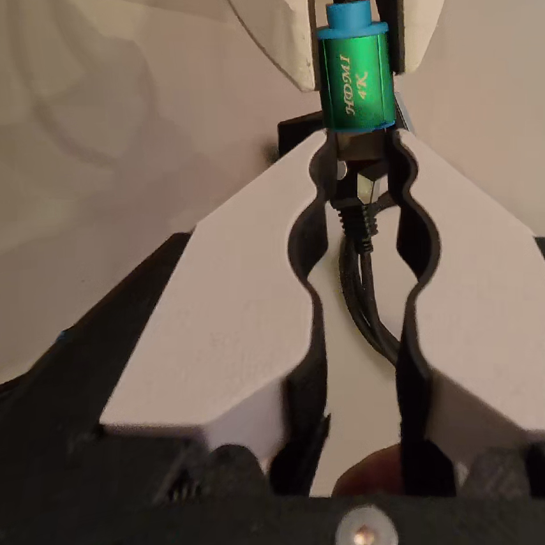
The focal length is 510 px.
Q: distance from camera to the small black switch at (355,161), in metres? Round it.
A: 0.14 metres.
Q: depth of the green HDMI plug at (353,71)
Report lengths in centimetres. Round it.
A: 12 centimetres.
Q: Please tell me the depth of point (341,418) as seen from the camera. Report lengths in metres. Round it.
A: 0.33 metres.
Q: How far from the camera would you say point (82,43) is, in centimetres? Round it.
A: 33 centimetres.
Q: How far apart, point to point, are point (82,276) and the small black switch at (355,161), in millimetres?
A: 213 millimetres.
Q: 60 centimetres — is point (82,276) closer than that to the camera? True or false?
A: True.
